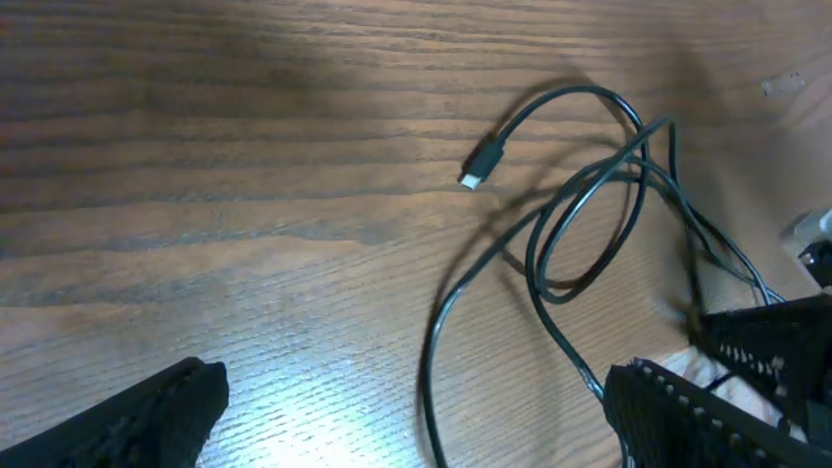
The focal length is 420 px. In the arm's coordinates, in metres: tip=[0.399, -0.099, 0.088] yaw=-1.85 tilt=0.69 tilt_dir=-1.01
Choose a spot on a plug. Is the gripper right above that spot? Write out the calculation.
Plug: at (475, 176)
Going straight down, the gripper lands at: (307, 321)
Error right in the image ≈ 0.081 m
Error up in the image ≈ 0.068 m
Image right, in the arm's axes = (cos(yaw), sin(yaw)) = (cos(-1.85), sin(-1.85)) = (-0.276, -0.961)
Image up, in the arm's axes = (-sin(yaw), cos(yaw)) = (0.961, -0.276)
Move = error right · image right + error up · image up = 0.081 · (-0.276, -0.961) + 0.068 · (0.961, -0.276) = (0.043, -0.097) m
New position = tip + move = (0.399, -0.099) + (0.043, -0.097) = (0.442, -0.196) m
Length of the move = √(0.043² + (-0.097)²) = 0.106 m
Lined up (within 0.02 m)? 0.106 ≥ 0.02, so no
